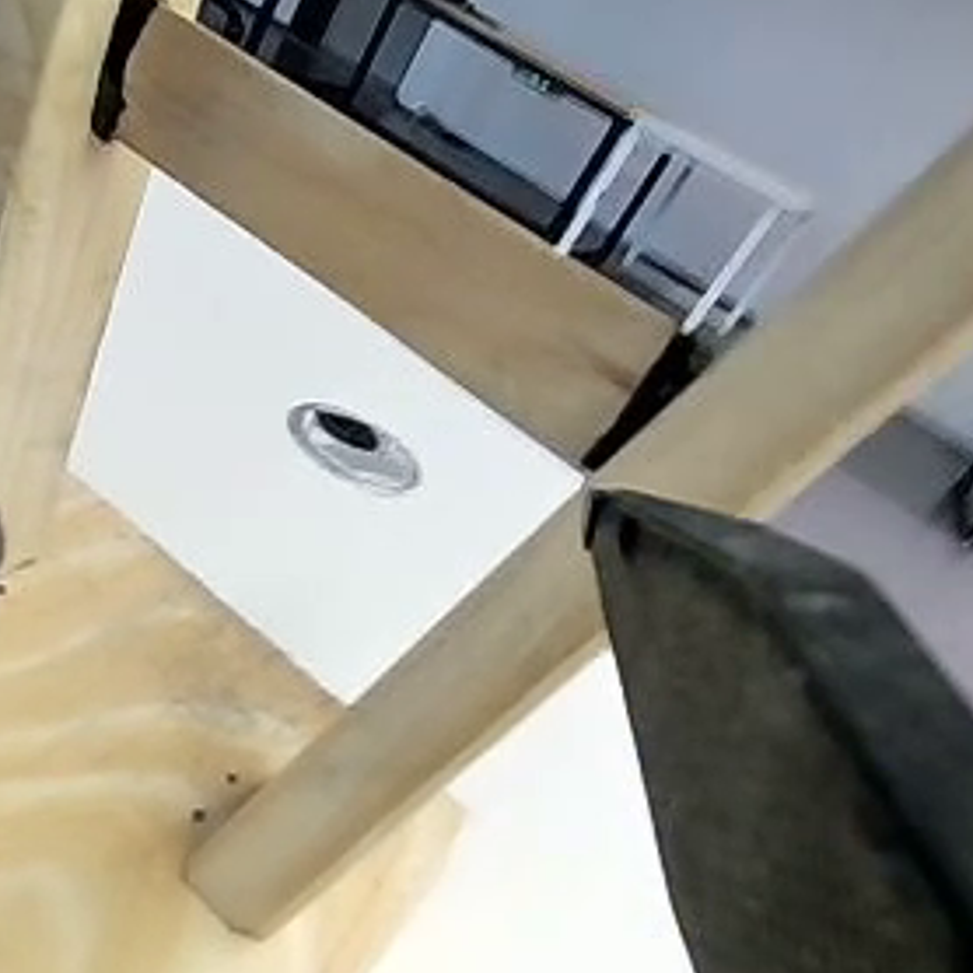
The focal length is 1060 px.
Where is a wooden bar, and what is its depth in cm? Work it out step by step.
Location: (540, 337)
Edges: (337, 291), (419, 161)
Apparent size = sqrt((419 - 337)^2 + (291 - 161)^2) = 154 px
Actual size: about 2.4 cm
Distance from the camera = focal length * actual size / apparent size = 1060 * 2.4 / 154 = 16.5 cm
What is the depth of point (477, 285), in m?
0.158
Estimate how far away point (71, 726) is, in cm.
21.8
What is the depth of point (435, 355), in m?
0.163
